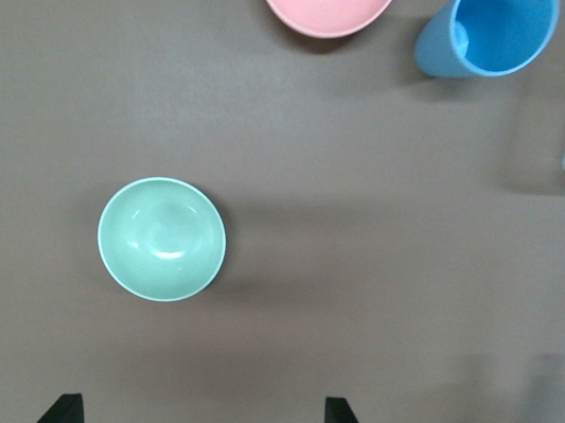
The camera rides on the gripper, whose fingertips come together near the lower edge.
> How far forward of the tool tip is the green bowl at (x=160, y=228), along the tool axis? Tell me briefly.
Roughly 32.3 centimeters ahead of the tips.
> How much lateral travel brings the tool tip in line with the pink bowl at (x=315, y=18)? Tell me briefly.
Something like 9.3 centimeters to the right.
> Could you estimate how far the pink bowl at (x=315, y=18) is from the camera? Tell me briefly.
About 40.4 centimeters from the camera.
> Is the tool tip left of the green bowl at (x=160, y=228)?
No
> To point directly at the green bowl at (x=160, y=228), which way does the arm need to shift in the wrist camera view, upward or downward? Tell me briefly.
Camera frame says up.
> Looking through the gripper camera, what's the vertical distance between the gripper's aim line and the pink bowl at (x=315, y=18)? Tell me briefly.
Moving 26.6 centimeters up aligns it.
